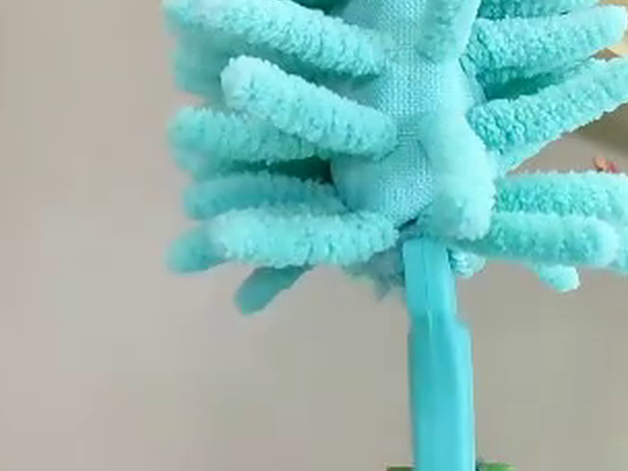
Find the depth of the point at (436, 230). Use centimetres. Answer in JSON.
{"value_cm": 10.0}
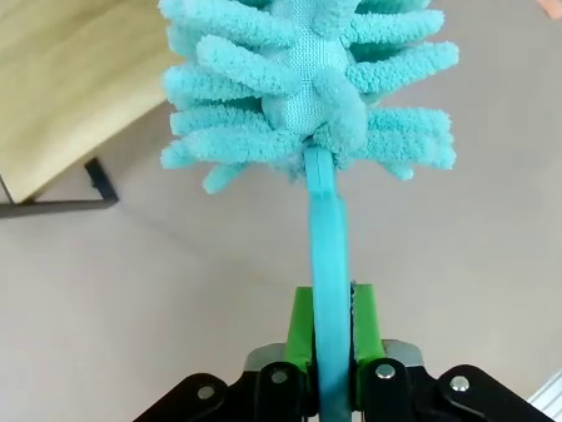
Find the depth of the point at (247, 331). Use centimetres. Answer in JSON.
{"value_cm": 35.5}
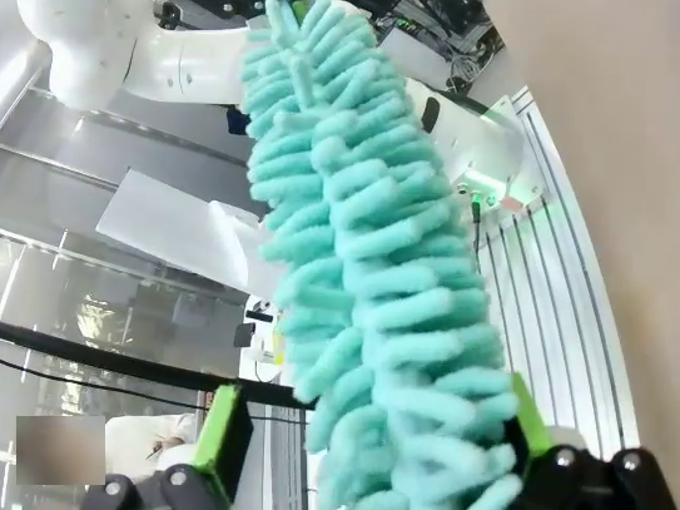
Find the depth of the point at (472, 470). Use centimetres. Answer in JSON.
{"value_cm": 9.3}
